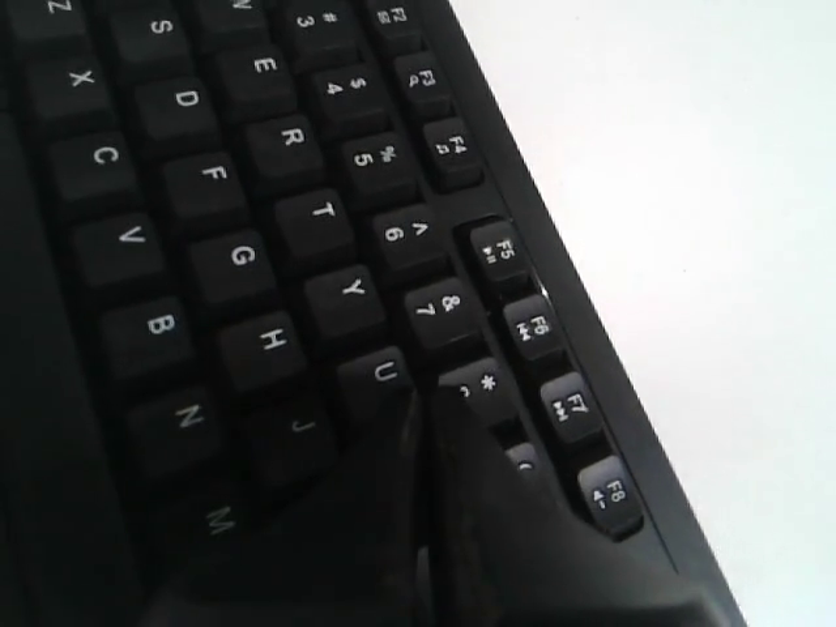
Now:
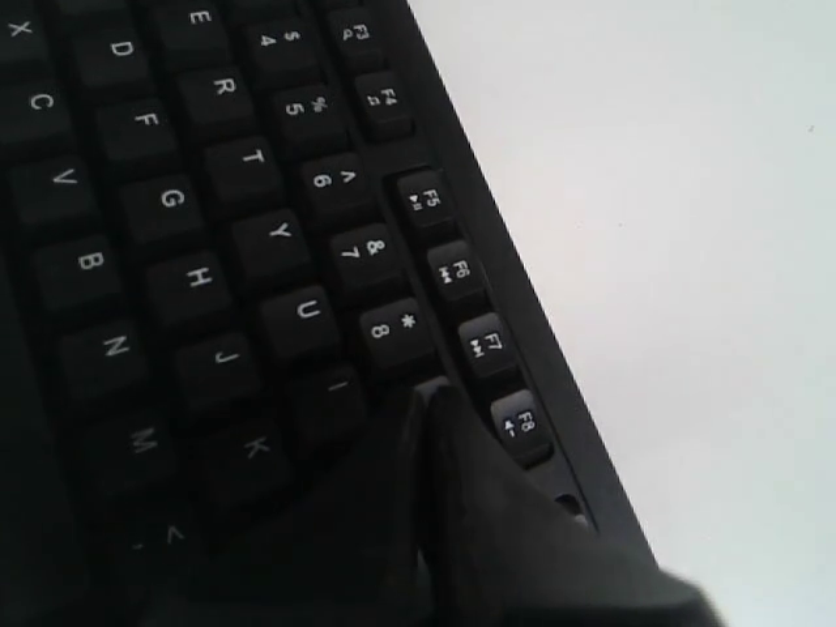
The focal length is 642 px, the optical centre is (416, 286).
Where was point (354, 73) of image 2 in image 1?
[422, 121]
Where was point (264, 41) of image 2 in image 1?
[330, 88]
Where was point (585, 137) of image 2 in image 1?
[645, 180]
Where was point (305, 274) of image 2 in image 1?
[379, 334]
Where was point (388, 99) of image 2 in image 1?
[457, 148]
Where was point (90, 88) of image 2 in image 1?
[156, 139]
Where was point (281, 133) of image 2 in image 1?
[350, 185]
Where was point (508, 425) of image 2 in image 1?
[598, 495]
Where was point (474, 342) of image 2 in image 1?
[557, 405]
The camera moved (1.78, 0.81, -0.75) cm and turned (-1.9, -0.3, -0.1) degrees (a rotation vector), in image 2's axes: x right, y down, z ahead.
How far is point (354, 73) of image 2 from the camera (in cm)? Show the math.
Match in image 1: (422, 121)
Lens distortion: small
Corrected for the turn = (422, 121) rotated by (1.9, 0.3, 0.1) degrees = (426, 98)
Parallax in x = 426 - 354 = 72 px
Pixels from centre = 426 - 416 = 10 px
Depth = (focal length * move right - pixels from centre * move ahead) / parallax = (642 * 1.78 - 10 * (-0.75)) / 72 = (1142.76 - (-7.5)) / 72 = 1150.26 / 72 = 16.0 cm
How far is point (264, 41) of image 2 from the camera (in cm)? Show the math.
Match in image 1: (330, 88)
Lens distortion: small
Corrected for the turn = (330, 88) rotated by (1.9, 0.3, 0.1) degrees = (333, 64)
Parallax in x = 333 - 264 = 69 px
Pixels from centre = 333 - 416 = -83 px
Depth = (focal length * move right - pixels from centre * move ahead) / parallax = (642 * 1.78 - (-83) * (-0.75)) / 69 = (1142.76 - 62.25) / 69 = 1080.51 / 69 = 15.7 cm
